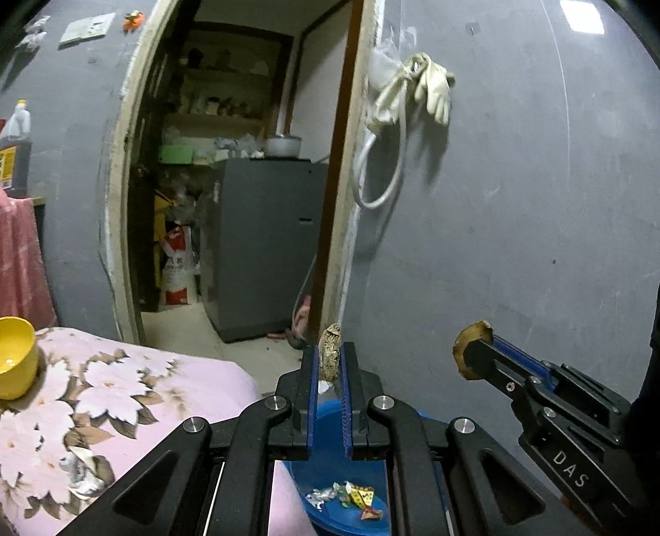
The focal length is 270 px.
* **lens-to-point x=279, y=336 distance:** 1.29 m
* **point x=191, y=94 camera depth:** 1.38 m
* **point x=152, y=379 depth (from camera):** 0.25 m
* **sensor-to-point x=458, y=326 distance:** 0.64 m
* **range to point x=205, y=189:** 1.21 m
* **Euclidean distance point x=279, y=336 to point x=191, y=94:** 1.73 m
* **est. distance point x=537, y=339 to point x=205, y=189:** 1.45 m
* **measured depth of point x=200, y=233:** 1.38 m
